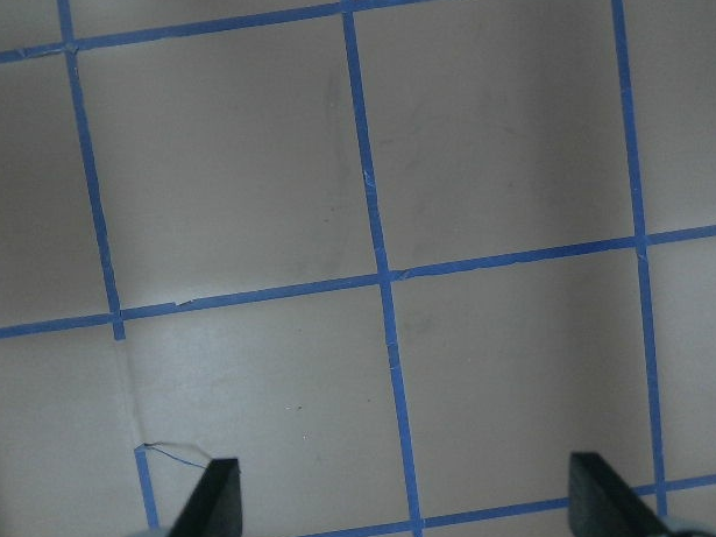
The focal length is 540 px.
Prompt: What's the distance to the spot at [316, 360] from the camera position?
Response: 0.499 m

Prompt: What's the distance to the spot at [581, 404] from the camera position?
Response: 0.508 m

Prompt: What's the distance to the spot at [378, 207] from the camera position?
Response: 0.487 m

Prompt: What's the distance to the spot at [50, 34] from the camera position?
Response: 0.467 m

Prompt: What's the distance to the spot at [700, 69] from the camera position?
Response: 0.481 m

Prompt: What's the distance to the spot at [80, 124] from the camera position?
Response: 0.474 m

